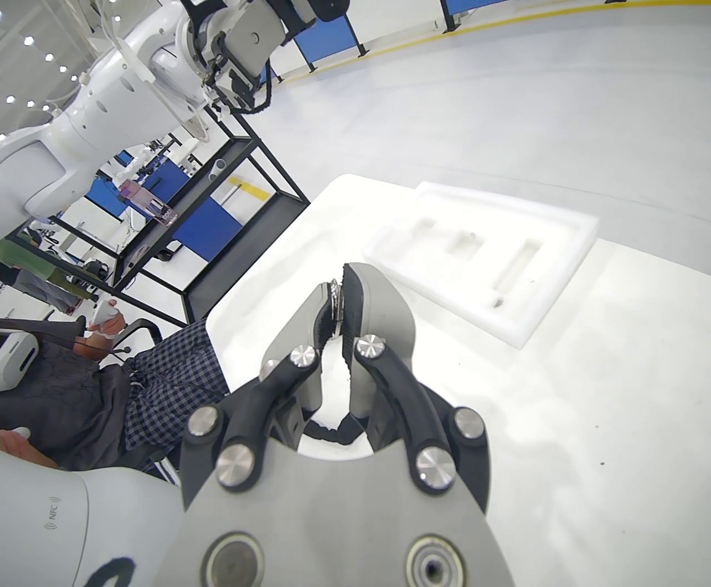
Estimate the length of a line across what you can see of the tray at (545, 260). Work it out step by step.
True size: about 30.0 cm
Opposite edges: (410, 201), (564, 287)
Apparent size = sqrt((564 - 410)^2 + (287 - 201)^2) = 176 px
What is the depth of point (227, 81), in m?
0.21
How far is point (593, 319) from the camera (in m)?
0.31
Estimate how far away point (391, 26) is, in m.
2.86
